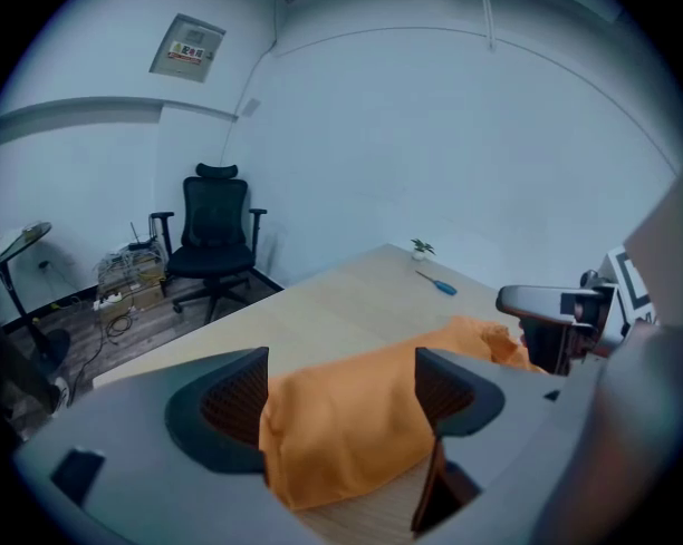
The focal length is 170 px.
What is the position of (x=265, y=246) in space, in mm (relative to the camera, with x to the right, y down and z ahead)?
(-652, -218, 1358)

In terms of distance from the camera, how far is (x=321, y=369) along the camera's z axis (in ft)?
0.545

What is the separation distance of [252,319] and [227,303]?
1167 mm

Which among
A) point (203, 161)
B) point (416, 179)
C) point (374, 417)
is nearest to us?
point (374, 417)

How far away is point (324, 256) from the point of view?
1.088 m

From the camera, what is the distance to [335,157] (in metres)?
0.851

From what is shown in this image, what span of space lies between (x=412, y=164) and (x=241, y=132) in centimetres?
146.0

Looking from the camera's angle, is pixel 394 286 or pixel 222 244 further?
pixel 222 244

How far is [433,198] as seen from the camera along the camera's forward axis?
2.267 ft

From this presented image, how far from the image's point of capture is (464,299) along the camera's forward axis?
452mm

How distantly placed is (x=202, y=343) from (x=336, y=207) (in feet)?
3.036

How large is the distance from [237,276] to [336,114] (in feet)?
4.575

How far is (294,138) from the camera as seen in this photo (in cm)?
93.0

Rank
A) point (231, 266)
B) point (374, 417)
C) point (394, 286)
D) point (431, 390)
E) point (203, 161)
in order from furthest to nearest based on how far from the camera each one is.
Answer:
1. point (203, 161)
2. point (231, 266)
3. point (394, 286)
4. point (374, 417)
5. point (431, 390)

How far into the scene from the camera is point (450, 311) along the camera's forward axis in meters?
0.362

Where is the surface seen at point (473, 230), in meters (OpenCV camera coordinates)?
(0.603, -0.192, 0.641)

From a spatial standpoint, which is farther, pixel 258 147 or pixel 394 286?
pixel 258 147

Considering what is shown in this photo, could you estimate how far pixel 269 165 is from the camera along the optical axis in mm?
1091

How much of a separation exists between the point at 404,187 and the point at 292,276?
0.988m

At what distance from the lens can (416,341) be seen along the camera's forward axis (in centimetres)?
23.4

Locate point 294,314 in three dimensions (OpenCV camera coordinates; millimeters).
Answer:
(-70, 63, 240)

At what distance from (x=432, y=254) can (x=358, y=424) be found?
31.93 inches

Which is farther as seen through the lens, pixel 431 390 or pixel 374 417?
pixel 374 417
